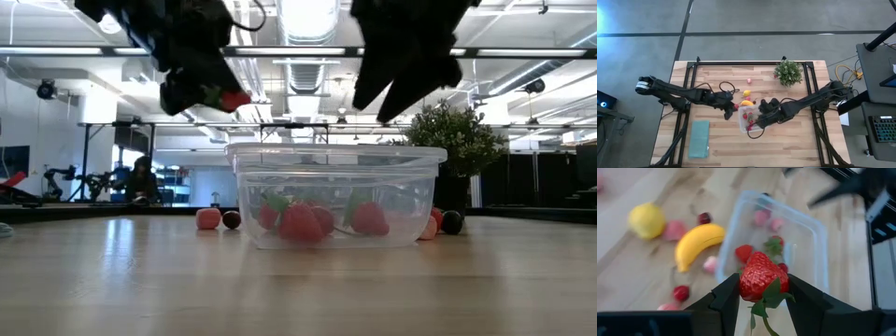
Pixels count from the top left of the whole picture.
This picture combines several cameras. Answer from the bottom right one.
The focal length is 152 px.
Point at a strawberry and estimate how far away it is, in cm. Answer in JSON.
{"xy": [761, 278], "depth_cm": 9.0}
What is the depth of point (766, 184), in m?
0.369
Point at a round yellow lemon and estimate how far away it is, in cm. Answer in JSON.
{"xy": [646, 219], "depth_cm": 20.2}
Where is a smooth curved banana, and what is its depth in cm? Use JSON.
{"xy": [696, 243], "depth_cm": 22.4}
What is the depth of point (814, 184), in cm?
44.7
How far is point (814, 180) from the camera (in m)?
0.452
